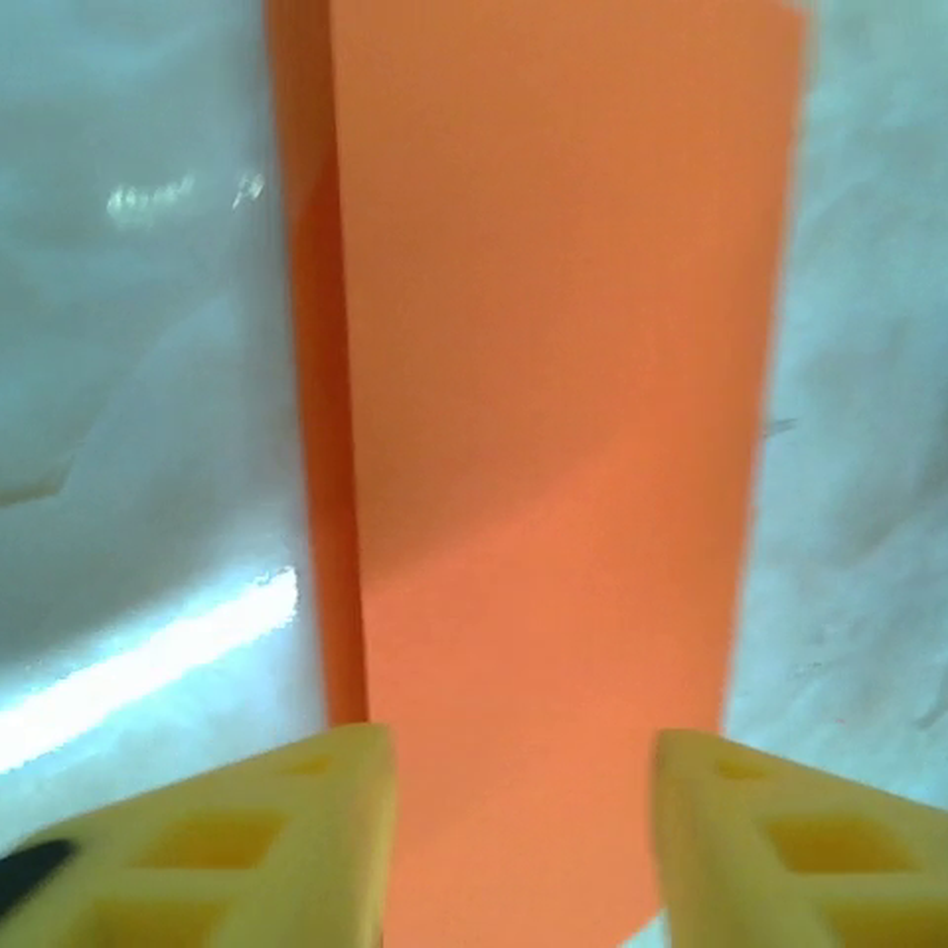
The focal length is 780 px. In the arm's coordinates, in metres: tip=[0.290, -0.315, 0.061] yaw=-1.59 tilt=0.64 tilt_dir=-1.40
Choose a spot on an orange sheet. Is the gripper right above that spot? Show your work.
Orange sheet: at (565, 166)
Where the gripper would land: (368, 621)
Offset right in the picture ≈ 0.037 m
Offset up in the picture ≈ 0.069 m
Picture right, in the arm's axes = (cos(yaw), sin(yaw)) = (cos(-1.59), sin(-1.59)) = (-0.019, -1.000)
Picture up, in the arm's axes = (-sin(yaw), cos(yaw)) = (1.000, -0.019)
Move = offset right × picture right + offset up × picture up = 0.037 × (-0.019, -1.000) + 0.069 × (1.000, -0.019) = (0.068, -0.038) m
Target = tip + move = (0.290, -0.315) + (0.068, -0.038) = (0.358, -0.353) m
Length of the move = √(0.068² + (-0.038)²) = 0.078 m
Lined up (within 0.02 m)? 0.078 ≥ 0.02, so no
